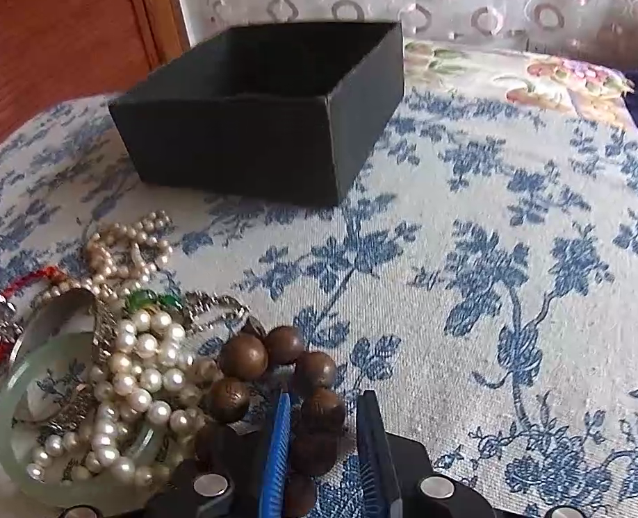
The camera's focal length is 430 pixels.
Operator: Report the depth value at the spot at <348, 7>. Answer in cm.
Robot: Around 180.4 cm.
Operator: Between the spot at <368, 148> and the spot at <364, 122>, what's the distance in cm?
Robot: Best guess: 1.8 cm.
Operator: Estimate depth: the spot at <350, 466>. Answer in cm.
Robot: That's 11.6 cm.
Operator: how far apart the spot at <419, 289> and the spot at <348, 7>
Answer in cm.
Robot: Close to 205.3 cm.
